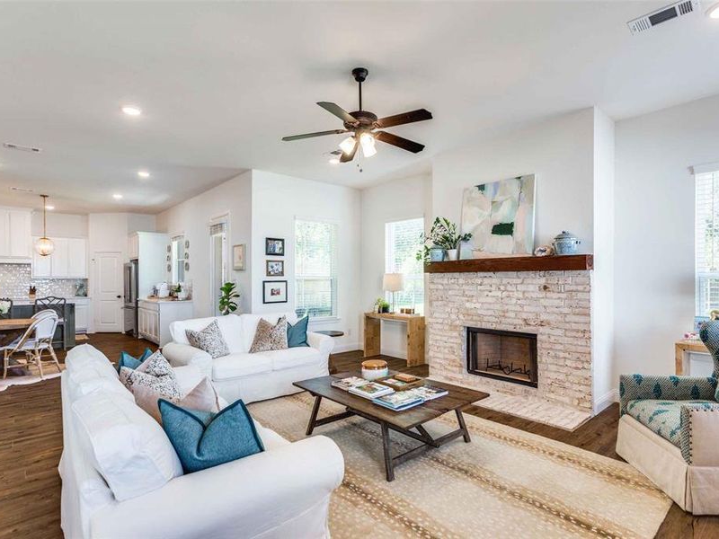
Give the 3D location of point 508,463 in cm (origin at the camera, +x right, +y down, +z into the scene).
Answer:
(107, 139, 283)

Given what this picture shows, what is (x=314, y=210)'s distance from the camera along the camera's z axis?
662cm

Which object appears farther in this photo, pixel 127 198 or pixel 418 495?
pixel 127 198

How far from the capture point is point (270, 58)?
116 inches

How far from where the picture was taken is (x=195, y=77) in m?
3.22

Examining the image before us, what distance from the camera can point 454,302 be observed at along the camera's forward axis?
4920 millimetres

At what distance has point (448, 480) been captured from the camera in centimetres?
261

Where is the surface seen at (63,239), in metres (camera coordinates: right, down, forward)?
(-7.02, -0.72, 9.54)

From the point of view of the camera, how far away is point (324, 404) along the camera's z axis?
13.6ft

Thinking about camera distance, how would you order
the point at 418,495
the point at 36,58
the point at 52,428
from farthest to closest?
the point at 52,428, the point at 36,58, the point at 418,495

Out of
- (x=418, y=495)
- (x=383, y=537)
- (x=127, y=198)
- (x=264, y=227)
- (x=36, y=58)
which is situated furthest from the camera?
(x=127, y=198)

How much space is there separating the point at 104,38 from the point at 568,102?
12.5 feet

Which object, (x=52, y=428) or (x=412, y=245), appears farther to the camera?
(x=412, y=245)

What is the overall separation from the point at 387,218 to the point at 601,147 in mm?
3405

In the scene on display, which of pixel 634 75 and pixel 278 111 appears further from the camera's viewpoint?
pixel 278 111

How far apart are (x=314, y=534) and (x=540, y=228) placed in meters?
3.63

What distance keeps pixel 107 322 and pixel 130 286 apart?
1.29 meters

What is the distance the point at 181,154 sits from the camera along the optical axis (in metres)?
5.20

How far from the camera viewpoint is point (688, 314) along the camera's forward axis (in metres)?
3.73

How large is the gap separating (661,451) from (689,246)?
224 centimetres

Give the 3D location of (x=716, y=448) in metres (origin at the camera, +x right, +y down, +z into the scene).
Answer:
(2.02, 1.01, 2.21)

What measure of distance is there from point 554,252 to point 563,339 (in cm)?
88

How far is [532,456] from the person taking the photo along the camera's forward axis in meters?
2.92
